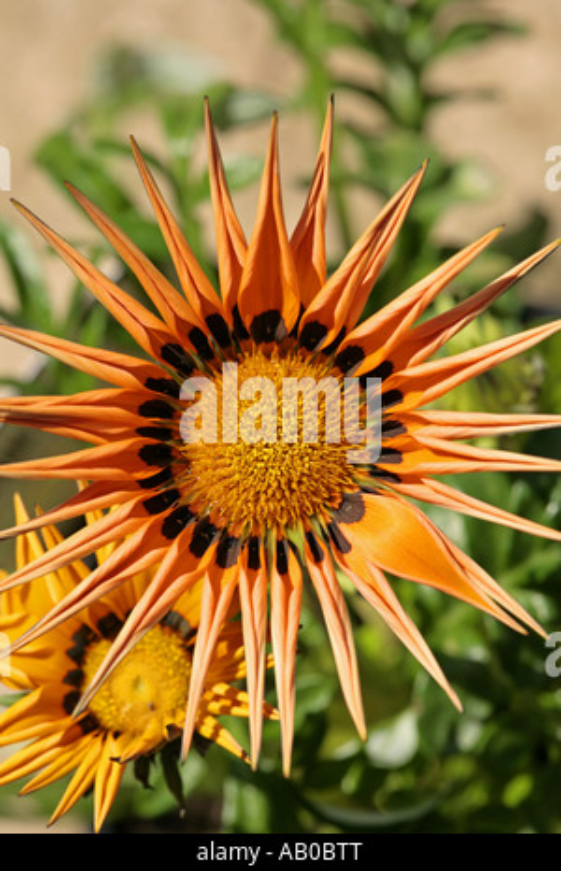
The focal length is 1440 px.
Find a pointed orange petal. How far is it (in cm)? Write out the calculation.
Pixel: (285, 640)
Edges: (285, 542), (287, 776)
Size in the image = √((287 - 285)² + (776 - 542)²) = 234 px
Physical size ≈ 2.9 cm
Depth = focal length · physical size / size in the image = 1440 · 2.9 / 234 = 17.8 cm
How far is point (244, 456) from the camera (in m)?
0.19
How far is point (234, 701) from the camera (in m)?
0.18
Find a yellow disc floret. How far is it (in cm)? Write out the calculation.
Pixel: (270, 443)
Edges: (234, 529), (305, 356)
Size in the image = √((305 - 234)² + (529 - 356)²) = 187 px
Physical size ≈ 2.5 cm
Depth = focal length · physical size / size in the image = 1440 · 2.5 / 187 = 19.3 cm
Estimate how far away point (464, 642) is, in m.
0.25
